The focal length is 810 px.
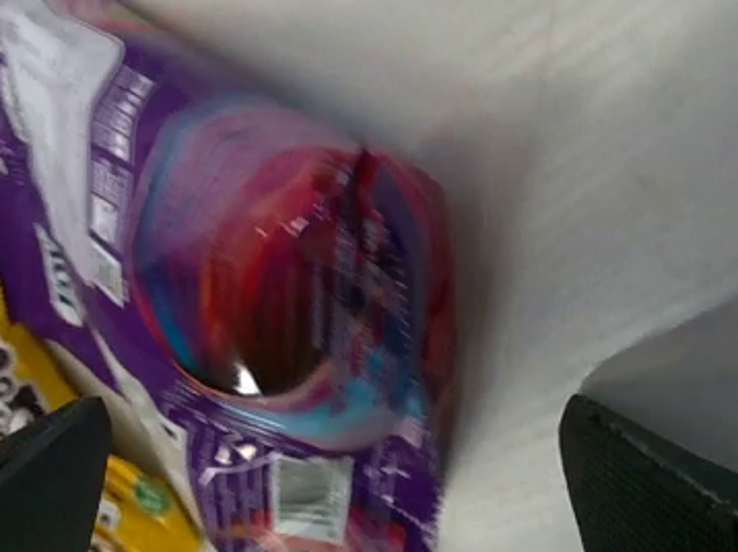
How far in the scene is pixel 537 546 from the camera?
179 mm

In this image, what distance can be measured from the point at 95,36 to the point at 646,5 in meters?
0.107

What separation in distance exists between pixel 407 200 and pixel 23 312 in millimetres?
188

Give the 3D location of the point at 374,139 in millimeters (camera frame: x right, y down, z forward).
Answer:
(1, -27, 160)

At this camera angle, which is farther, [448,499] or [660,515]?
[448,499]

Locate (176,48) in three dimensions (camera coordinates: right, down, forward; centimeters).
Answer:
(-3.9, -4.5, 16.2)

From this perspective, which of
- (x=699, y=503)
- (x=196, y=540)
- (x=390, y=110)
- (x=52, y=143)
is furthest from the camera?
(x=196, y=540)

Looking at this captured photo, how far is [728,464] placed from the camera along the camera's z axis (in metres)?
0.142

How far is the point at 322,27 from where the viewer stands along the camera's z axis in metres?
0.159

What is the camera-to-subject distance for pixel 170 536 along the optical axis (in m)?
0.261

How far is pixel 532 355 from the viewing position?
0.526ft

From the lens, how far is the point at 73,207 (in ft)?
0.591

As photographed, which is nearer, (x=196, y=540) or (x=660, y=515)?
(x=660, y=515)

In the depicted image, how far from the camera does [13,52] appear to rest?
0.190 meters

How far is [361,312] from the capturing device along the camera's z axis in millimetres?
145

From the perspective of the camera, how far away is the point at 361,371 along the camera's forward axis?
0.503 ft

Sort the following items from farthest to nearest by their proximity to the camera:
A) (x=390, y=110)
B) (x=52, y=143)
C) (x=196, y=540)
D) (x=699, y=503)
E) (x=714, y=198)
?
(x=196, y=540) > (x=52, y=143) > (x=390, y=110) > (x=714, y=198) > (x=699, y=503)

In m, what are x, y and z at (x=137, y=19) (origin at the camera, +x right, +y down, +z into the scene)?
(-0.049, -0.054, 0.170)

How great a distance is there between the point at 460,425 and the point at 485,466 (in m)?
0.011

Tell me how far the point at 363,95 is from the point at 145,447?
0.510ft

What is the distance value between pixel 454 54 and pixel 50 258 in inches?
6.02

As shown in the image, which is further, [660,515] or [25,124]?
[25,124]

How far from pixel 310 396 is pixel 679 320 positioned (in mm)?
67
